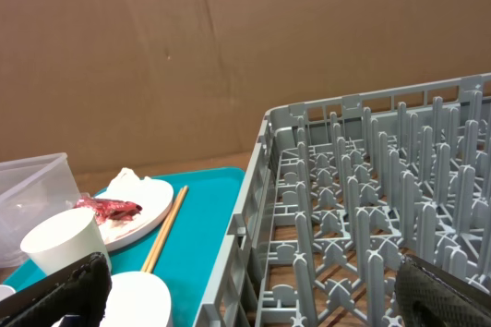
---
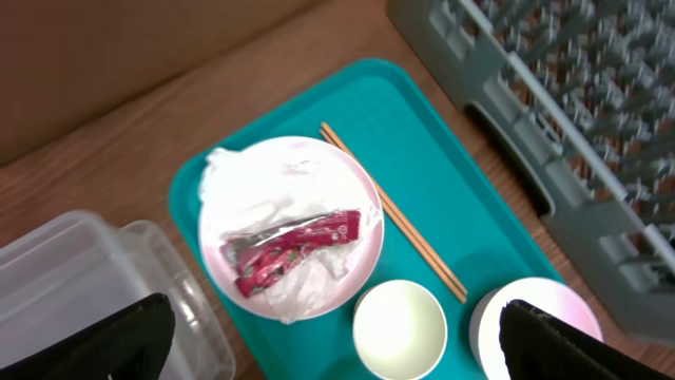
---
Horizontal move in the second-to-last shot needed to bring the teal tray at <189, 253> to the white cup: left.
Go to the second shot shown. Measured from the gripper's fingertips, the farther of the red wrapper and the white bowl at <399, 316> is the red wrapper.
